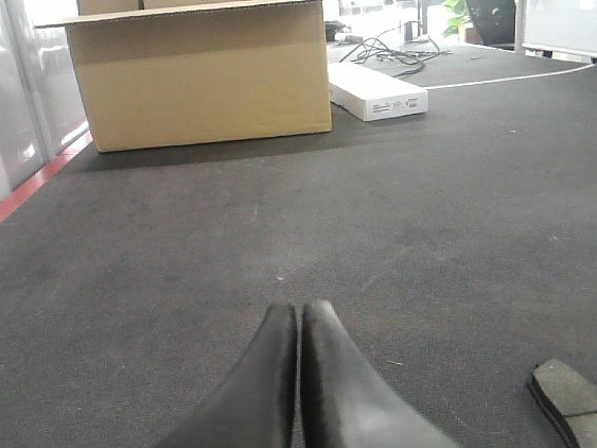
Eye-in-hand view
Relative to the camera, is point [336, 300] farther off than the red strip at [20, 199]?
No.
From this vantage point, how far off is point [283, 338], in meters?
0.103
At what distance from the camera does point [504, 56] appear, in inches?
68.0
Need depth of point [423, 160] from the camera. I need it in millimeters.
792
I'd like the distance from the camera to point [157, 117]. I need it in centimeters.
97.8
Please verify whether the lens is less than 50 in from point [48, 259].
Yes.
